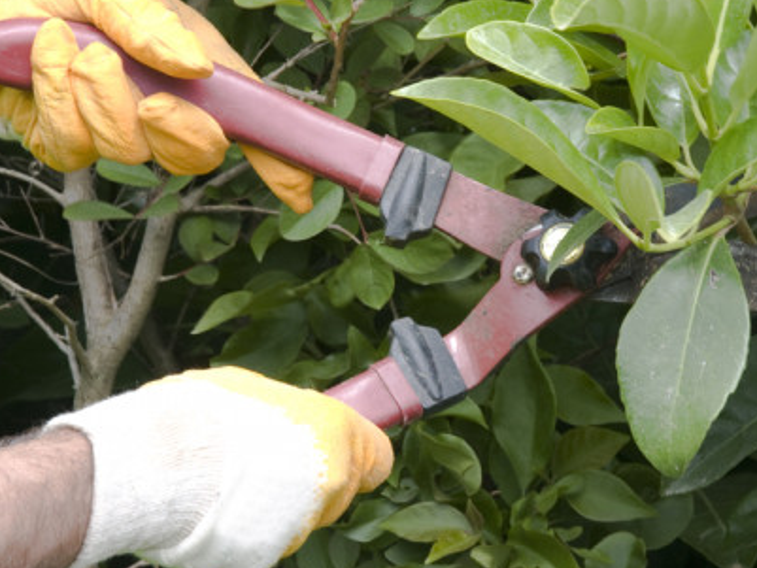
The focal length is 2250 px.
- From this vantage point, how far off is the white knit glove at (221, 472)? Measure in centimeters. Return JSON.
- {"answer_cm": 99.1}
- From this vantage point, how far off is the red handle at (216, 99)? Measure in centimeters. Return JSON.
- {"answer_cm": 107.1}
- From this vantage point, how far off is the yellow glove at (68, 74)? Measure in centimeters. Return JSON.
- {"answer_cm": 106.7}
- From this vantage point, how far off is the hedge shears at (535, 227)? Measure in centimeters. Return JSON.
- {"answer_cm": 104.1}
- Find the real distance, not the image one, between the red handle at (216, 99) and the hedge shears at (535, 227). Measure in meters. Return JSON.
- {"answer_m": 0.166}
